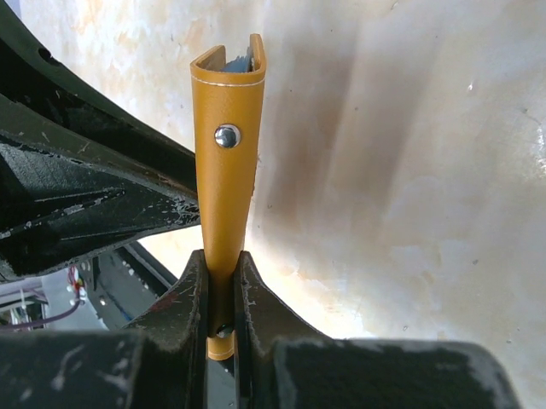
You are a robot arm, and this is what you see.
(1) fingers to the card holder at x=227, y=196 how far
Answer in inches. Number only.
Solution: 2.0
